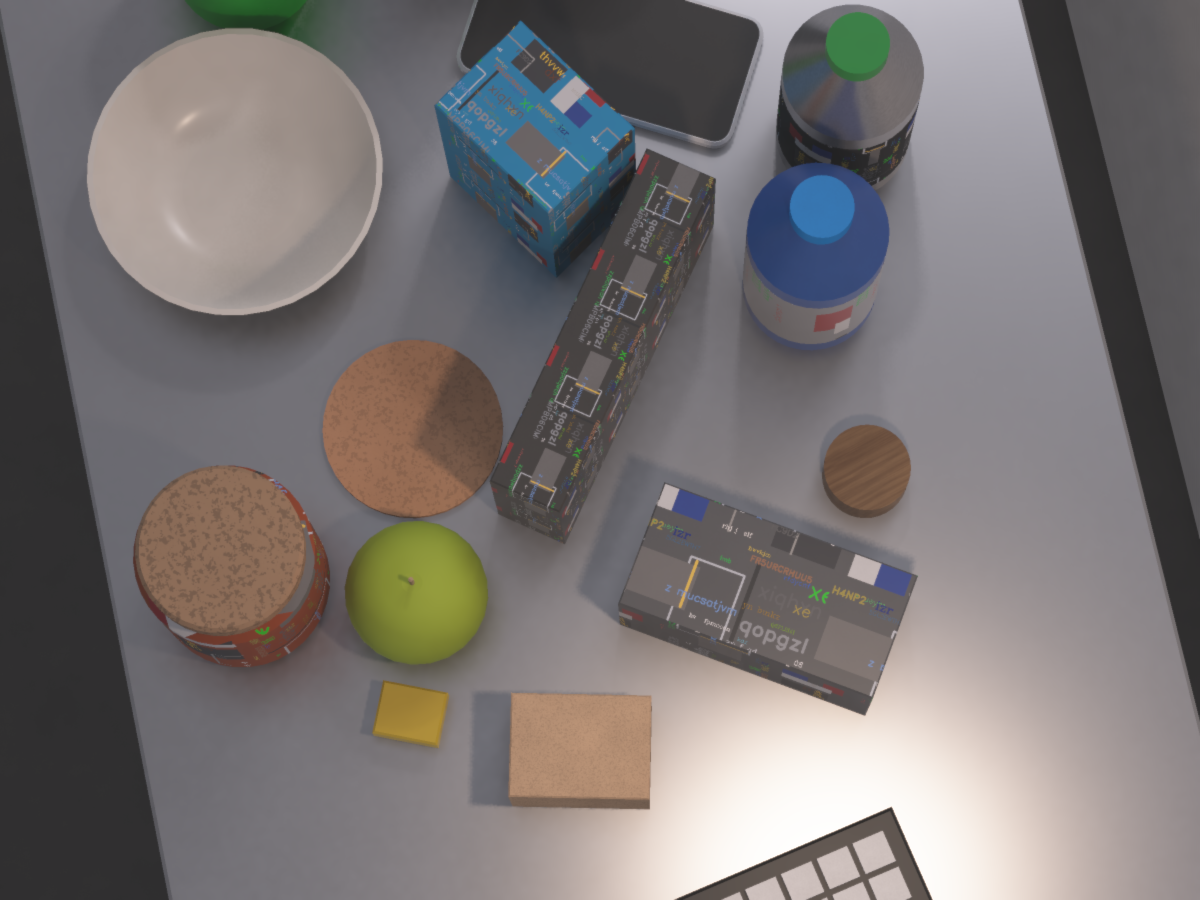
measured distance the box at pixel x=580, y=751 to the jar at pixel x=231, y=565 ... 0.6 ft.
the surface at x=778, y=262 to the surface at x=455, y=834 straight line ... 1.1 ft.
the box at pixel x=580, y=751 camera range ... 5.9 ft.
